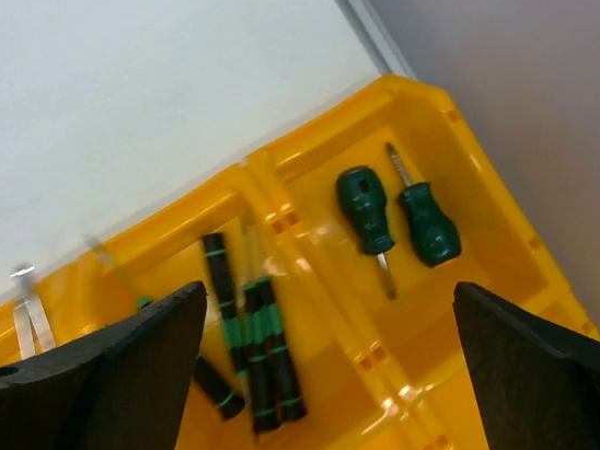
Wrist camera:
Operator: fingers to the yellow tray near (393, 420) how far
Roughly is fine.
Robot: 12 centimetres.
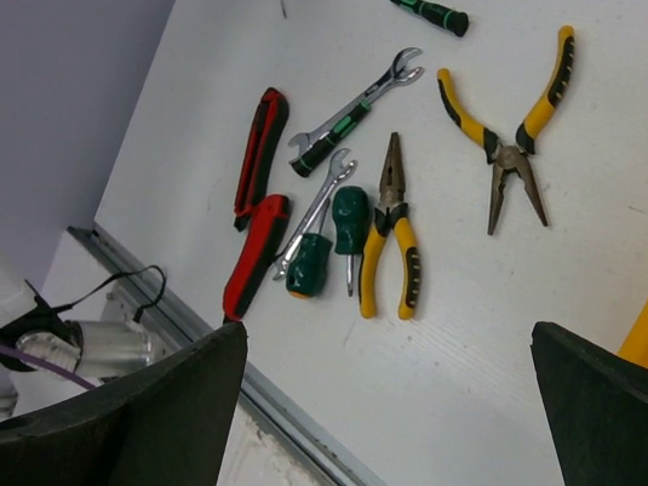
Operator: fingers to the pliers near (510, 159) how far
Roughly is fine.
Robot: 24 centimetres.
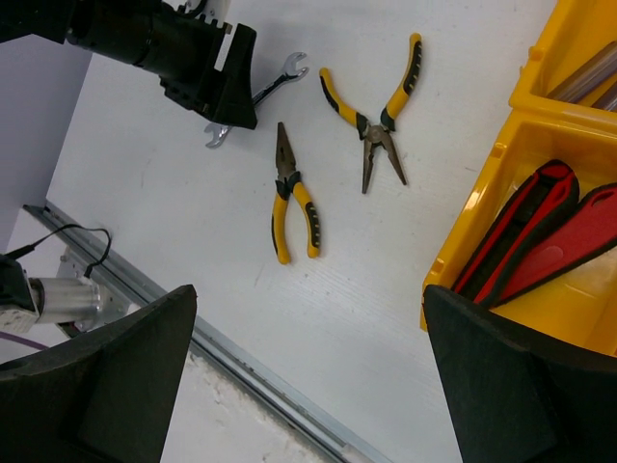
Operator: fingers to the small silver wrench how far
Roughly is fine.
Robot: 37 centimetres.
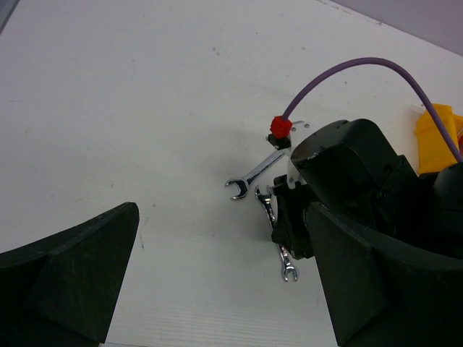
Operator: fingers to the wrench near (288, 267) how far
Roughly is fine.
Robot: 30 centimetres.
